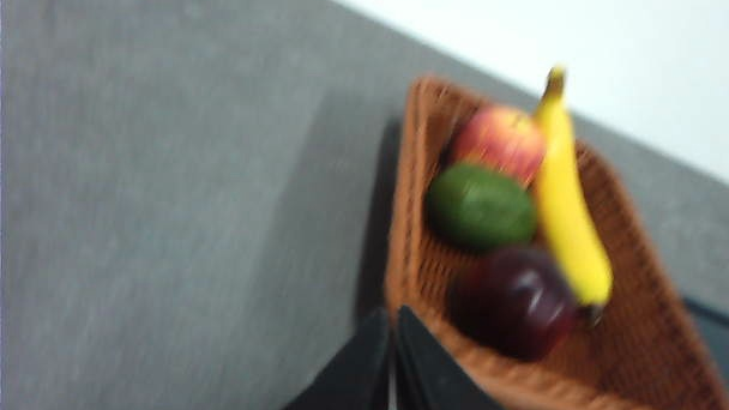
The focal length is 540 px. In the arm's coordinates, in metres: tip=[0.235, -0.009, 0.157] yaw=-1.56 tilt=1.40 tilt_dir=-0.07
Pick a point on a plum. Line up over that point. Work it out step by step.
Plum: pixel (519, 301)
Going straight down, the gripper lands: below the picture
Error right in the picture ≈ 0.099 m
Error up in the picture ≈ 0.120 m
Picture right, in the arm's axes = (cos(yaw), sin(yaw)) = (cos(-1.56), sin(-1.56)) = (0.011, -1.000)
Picture up, in the arm's axes = (-sin(yaw), cos(yaw)) = (1.000, 0.011)
Move = error right × picture right + error up × picture up = 0.099 × (0.011, -1.000) + 0.120 × (1.000, 0.011) = (0.121, -0.098) m
Goal = tip + move = (0.235, -0.009) + (0.121, -0.098) = (0.356, -0.107) m
Length of the move = √(0.121² + (-0.098)²) = 0.156 m
Lined up to begin with (within 0.02 m)? 0.156 ≥ 0.02, so no
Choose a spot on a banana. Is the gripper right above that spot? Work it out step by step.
Banana: pixel (565, 204)
Going straight down, the gripper lands: below the picture
Error right in the picture ≈ 0.167 m
Error up in the picture ≈ 0.251 m
Picture right, in the arm's axes = (cos(yaw), sin(yaw)) = (cos(-1.56), sin(-1.56)) = (0.011, -1.000)
Picture up, in the arm's axes = (-sin(yaw), cos(yaw)) = (1.000, 0.011)
Move = error right × picture right + error up × picture up = 0.167 × (0.011, -1.000) + 0.251 × (1.000, 0.011) = (0.253, -0.164) m
Goal = tip + move = (0.235, -0.009) + (0.253, -0.164) = (0.488, -0.173) m
Length of the move = √(0.253² + (-0.164)²) = 0.302 m
Lined up (within 0.02 m)? 0.302 ≥ 0.02, so no
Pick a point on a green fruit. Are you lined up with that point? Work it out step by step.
Green fruit: pixel (481, 206)
Going straight down, the gripper lands: below the picture
Error right in the picture ≈ 0.090 m
Error up in the picture ≈ 0.202 m
Picture right, in the arm's axes = (cos(yaw), sin(yaw)) = (cos(-1.56), sin(-1.56)) = (0.011, -1.000)
Picture up, in the arm's axes = (-sin(yaw), cos(yaw)) = (1.000, 0.011)
Move = error right × picture right + error up × picture up = 0.090 × (0.011, -1.000) + 0.202 × (1.000, 0.011) = (0.203, -0.088) m
Goal = tip + move = (0.235, -0.009) + (0.203, -0.088) = (0.438, -0.097) m
Length of the move = √(0.203² + (-0.088)²) = 0.221 m
Lined up (within 0.02 m)? 0.221 ≥ 0.02, so no
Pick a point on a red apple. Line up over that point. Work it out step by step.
Red apple: pixel (504, 138)
Going straight down, the gripper lands: below the picture
Error right in the picture ≈ 0.106 m
Error up in the picture ≈ 0.269 m
Picture right, in the arm's axes = (cos(yaw), sin(yaw)) = (cos(-1.56), sin(-1.56)) = (0.011, -1.000)
Picture up, in the arm's axes = (-sin(yaw), cos(yaw)) = (1.000, 0.011)
Move = error right × picture right + error up × picture up = 0.106 × (0.011, -1.000) + 0.269 × (1.000, 0.011) = (0.270, -0.103) m
Goal = tip + move = (0.235, -0.009) + (0.270, -0.103) = (0.505, -0.112) m
Length of the move = √(0.270² + (-0.103)²) = 0.289 m
Lined up to begin with (within 0.02 m)? 0.289 ≥ 0.02, so no
